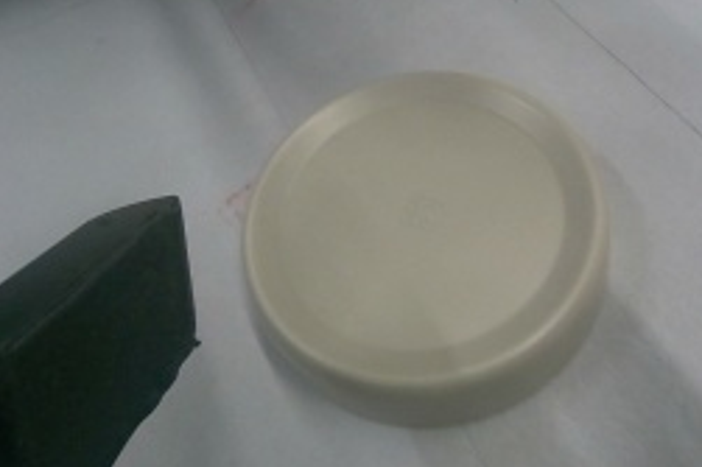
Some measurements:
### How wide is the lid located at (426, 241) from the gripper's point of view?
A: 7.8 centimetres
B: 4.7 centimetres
A

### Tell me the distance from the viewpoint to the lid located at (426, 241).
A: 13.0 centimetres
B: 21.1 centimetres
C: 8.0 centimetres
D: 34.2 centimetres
A

